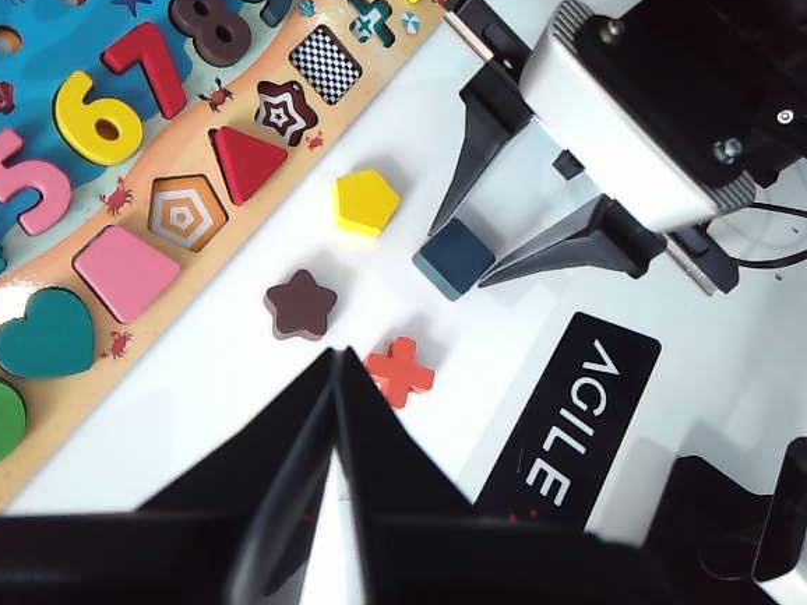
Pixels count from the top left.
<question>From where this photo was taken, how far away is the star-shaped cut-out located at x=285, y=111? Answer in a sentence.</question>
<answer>The camera is separated from the star-shaped cut-out located at x=285, y=111 by 32.1 centimetres.</answer>
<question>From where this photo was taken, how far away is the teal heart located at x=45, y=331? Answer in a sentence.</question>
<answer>The camera is separated from the teal heart located at x=45, y=331 by 24.9 centimetres.</answer>
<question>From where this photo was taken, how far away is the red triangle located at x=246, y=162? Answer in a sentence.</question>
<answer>The camera is separated from the red triangle located at x=246, y=162 by 29.6 centimetres.</answer>
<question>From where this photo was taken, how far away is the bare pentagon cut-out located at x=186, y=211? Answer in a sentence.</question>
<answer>The camera is separated from the bare pentagon cut-out located at x=186, y=211 by 29.0 centimetres.</answer>
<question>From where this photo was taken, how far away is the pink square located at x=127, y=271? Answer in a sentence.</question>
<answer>The camera is separated from the pink square located at x=127, y=271 by 26.5 centimetres.</answer>
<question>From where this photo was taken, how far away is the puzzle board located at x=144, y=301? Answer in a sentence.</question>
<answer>The camera is separated from the puzzle board located at x=144, y=301 by 26.7 centimetres.</answer>
